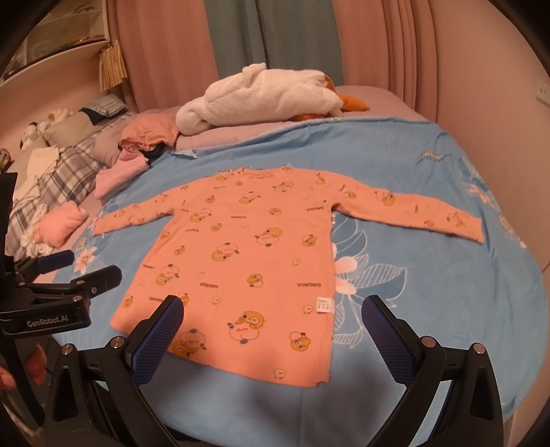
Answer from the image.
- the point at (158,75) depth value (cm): 102
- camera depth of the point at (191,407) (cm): 17
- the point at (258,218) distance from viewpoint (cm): 39
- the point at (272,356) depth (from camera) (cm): 22
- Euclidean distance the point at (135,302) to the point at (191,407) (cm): 20
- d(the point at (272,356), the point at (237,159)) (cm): 54
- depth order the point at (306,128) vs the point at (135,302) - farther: point at (306,128)
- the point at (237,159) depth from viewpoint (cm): 60
